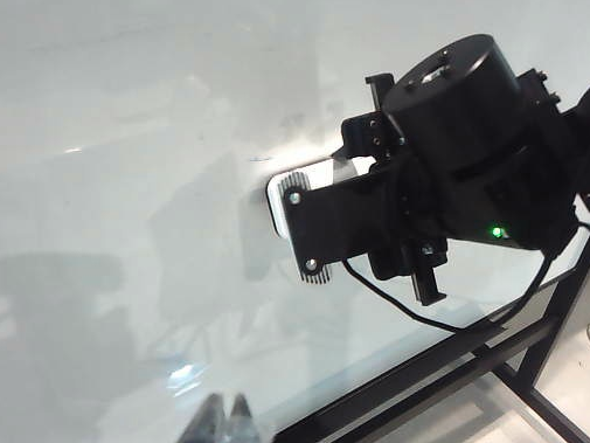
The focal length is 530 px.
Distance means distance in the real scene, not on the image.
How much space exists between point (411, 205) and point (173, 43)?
0.186 m

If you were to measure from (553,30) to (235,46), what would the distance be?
377mm

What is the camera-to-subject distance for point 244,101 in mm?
392

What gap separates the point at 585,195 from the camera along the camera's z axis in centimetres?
28.0

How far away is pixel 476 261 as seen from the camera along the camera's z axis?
760 mm

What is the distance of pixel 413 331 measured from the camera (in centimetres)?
77.1

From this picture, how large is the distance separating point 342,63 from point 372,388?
1.708 feet

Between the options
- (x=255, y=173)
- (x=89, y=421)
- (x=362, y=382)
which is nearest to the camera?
(x=255, y=173)

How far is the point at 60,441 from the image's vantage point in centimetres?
47.8

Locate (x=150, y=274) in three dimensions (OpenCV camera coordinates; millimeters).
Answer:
(-118, 43, 432)

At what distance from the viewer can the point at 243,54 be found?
36.9cm

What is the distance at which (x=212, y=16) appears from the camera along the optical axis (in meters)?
0.341

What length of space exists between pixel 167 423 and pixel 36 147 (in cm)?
34.6

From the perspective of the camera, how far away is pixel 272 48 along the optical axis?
1.247ft

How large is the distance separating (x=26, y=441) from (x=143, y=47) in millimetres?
349

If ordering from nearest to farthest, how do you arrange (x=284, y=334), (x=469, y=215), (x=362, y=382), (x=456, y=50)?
(x=456, y=50), (x=469, y=215), (x=284, y=334), (x=362, y=382)

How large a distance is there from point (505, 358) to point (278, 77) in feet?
2.890

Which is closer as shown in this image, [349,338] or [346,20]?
[346,20]

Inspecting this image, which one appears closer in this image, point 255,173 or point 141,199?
point 141,199

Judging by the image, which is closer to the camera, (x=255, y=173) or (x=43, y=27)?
(x=43, y=27)

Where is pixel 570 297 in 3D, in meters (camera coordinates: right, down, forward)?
(0.541, 0.149, 1.072)

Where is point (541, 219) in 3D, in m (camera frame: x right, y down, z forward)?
(0.133, -0.001, 0.293)

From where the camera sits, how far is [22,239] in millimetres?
352
